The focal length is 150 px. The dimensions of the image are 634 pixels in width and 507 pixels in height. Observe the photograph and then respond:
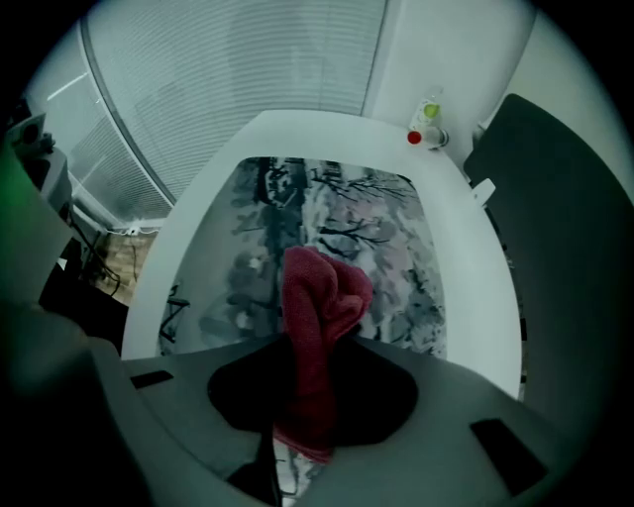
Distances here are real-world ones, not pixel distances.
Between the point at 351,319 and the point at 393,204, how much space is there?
0.172 metres

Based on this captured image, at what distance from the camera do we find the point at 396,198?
0.197 meters

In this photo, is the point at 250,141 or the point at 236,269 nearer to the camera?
the point at 236,269

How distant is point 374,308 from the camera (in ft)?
0.429

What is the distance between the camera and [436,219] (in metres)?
0.187

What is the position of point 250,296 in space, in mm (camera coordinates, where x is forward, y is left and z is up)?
(129, 61, -38)

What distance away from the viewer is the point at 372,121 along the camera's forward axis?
0.365m

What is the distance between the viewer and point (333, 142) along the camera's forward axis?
263 millimetres

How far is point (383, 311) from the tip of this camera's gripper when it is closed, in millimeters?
74

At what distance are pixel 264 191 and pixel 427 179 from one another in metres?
0.295

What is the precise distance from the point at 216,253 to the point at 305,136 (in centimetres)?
29.5

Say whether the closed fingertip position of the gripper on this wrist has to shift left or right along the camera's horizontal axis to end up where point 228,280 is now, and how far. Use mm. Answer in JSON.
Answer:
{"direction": "left", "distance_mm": 80}

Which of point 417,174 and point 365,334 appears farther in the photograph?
point 417,174

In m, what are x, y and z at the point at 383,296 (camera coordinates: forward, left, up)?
(0.136, -0.066, -0.040)

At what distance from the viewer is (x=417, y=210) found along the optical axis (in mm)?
191

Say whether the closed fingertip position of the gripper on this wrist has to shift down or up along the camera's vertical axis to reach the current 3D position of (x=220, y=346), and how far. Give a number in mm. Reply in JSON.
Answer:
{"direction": "down", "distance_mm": 28}

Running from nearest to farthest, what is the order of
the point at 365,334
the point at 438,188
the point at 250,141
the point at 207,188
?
the point at 365,334
the point at 207,188
the point at 438,188
the point at 250,141

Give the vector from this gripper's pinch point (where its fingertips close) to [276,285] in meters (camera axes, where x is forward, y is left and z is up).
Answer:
(0.029, 0.030, 0.025)

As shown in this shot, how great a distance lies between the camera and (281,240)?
0.157m

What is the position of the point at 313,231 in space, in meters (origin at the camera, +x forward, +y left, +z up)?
(0.163, 0.003, 0.026)

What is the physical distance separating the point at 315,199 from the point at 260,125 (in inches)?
12.96

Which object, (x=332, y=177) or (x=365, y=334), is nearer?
(x=365, y=334)

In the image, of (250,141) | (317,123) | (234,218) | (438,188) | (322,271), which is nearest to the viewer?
(322,271)

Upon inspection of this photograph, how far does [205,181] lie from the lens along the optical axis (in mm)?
199

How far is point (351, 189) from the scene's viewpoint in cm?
19.7

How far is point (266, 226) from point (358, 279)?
4.53 inches

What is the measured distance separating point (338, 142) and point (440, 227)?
0.250 metres
